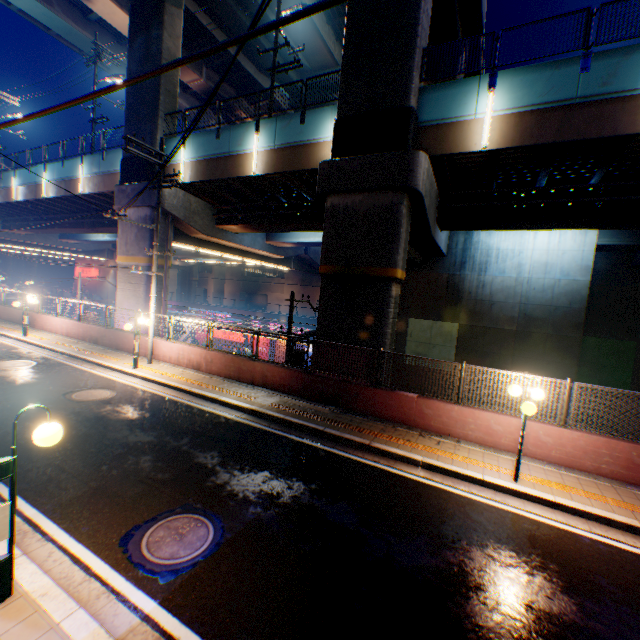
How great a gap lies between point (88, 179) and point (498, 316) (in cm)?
2799

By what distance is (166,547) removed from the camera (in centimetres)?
487

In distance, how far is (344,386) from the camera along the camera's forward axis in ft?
36.1

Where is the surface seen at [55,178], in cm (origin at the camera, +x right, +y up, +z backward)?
(-1959, 1048, -2370)

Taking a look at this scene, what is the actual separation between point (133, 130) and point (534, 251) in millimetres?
23767

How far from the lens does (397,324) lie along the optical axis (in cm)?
2130

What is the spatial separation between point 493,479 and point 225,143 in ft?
58.1

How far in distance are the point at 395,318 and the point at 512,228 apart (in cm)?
764

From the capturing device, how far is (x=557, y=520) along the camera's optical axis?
21.0 feet

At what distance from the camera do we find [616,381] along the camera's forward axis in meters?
18.0

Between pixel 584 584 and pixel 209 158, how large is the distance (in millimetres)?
19842

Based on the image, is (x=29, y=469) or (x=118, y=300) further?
(x=118, y=300)

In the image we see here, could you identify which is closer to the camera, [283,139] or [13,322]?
[283,139]

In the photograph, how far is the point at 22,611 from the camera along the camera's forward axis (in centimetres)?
357

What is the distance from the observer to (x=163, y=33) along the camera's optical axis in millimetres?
17375

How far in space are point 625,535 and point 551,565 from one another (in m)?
2.26

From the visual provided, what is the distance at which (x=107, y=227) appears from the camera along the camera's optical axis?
26750 millimetres

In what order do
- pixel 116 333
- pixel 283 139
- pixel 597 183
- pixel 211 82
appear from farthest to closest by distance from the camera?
pixel 211 82, pixel 116 333, pixel 283 139, pixel 597 183

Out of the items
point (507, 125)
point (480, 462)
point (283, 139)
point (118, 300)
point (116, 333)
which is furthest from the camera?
point (118, 300)

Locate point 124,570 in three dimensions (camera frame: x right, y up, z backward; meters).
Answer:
(-2.70, -3.46, -4.42)

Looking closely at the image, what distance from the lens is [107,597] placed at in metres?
4.02

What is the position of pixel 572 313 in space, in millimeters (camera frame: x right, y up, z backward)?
(13463, 347, -17062)
